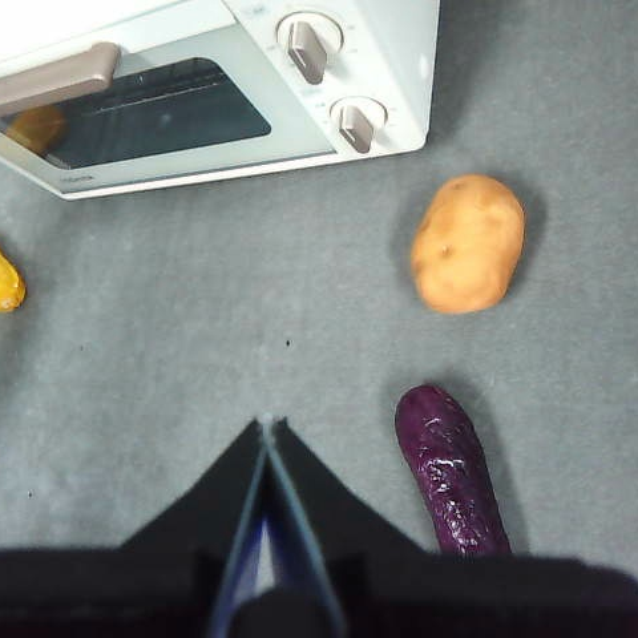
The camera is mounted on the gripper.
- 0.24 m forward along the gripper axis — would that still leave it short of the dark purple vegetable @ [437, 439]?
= nope
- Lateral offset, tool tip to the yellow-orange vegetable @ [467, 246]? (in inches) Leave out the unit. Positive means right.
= 4.6
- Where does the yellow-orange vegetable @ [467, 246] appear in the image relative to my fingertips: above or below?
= above
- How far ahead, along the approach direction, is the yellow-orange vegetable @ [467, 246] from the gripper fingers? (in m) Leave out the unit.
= 0.233
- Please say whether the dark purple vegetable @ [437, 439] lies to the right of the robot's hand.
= yep
